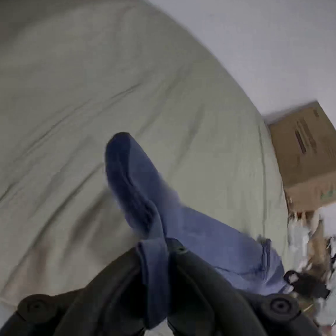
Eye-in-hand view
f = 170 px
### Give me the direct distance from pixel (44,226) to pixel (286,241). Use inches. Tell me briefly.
About 37.0 inches apart.

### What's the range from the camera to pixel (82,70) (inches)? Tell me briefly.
8.5 inches from the camera.

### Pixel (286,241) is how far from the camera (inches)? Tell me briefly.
25.4 inches.

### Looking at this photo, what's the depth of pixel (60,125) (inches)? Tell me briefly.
Maybe 6.8 inches.

